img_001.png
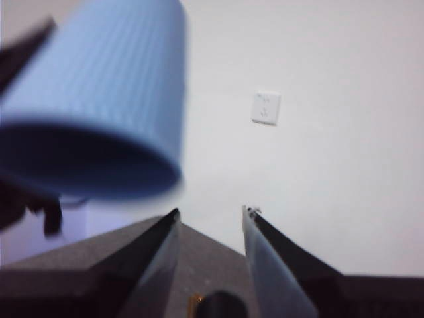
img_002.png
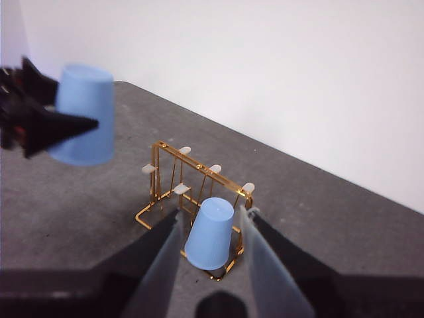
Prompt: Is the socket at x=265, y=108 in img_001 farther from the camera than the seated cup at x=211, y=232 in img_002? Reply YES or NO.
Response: YES

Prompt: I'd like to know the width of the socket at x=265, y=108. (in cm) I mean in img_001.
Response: 8.4 centimetres

